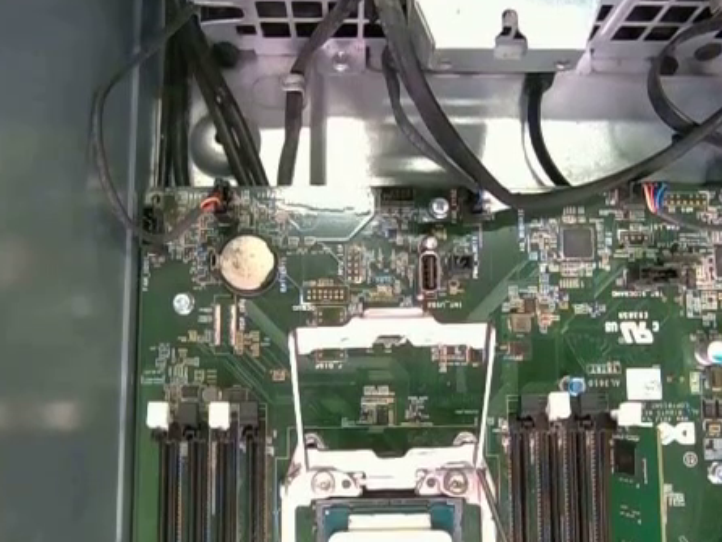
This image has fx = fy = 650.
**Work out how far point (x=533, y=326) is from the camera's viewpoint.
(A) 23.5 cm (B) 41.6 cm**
A

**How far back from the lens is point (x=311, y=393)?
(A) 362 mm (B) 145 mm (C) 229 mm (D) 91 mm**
C

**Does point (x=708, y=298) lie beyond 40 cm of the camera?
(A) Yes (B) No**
B

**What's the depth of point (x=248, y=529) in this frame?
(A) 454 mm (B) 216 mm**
B

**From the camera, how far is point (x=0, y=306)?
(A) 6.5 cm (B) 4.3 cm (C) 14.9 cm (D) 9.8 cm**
C

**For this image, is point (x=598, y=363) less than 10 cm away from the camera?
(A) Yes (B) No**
B

